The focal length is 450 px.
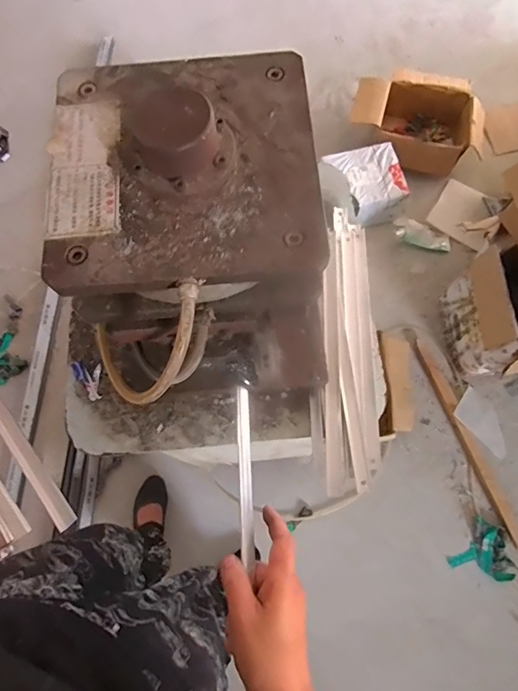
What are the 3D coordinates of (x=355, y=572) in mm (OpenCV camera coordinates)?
(306, 717, 1426)

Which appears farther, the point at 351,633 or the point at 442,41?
the point at 442,41

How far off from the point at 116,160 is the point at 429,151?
5.037ft

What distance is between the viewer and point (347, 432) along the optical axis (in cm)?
55.6

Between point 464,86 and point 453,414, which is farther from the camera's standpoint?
point 464,86

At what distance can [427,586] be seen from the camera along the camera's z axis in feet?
4.409

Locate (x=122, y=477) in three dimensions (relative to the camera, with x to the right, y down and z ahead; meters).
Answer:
(-0.428, 0.413, 1.415)

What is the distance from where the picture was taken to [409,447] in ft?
4.704

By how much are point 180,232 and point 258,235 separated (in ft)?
0.204

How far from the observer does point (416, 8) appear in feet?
6.459

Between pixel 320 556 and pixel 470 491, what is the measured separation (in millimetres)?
512

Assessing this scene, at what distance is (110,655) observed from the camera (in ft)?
1.314

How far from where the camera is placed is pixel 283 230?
35.4 centimetres

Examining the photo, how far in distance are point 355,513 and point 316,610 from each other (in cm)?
32.1

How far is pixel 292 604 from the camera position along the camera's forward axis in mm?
371

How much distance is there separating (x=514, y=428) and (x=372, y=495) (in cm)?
50.7

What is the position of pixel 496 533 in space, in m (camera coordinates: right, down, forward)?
(0.696, 0.553, 1.322)

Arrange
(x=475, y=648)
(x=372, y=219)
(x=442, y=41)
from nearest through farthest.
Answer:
1. (x=475, y=648)
2. (x=372, y=219)
3. (x=442, y=41)

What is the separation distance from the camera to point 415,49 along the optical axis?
6.557ft

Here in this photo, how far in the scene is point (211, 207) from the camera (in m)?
0.361

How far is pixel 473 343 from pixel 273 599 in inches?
47.46

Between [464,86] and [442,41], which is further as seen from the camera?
[442,41]

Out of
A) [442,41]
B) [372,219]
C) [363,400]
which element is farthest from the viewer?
[442,41]
